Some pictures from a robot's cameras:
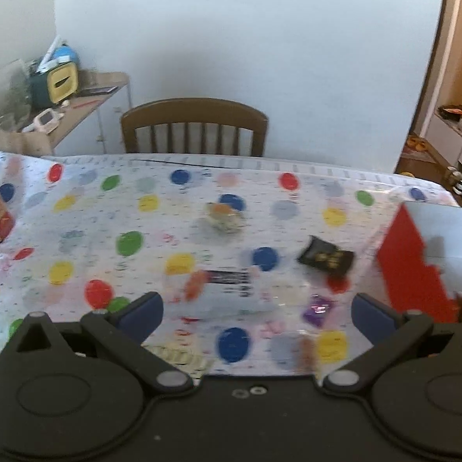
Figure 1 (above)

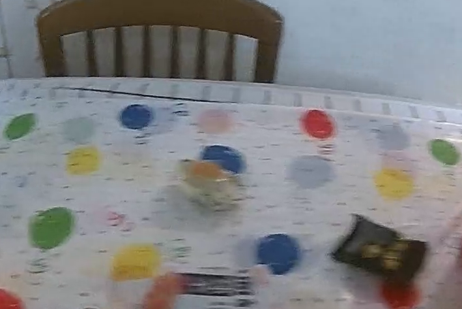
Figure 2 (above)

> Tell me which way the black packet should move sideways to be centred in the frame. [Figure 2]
left
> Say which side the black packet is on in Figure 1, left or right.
right
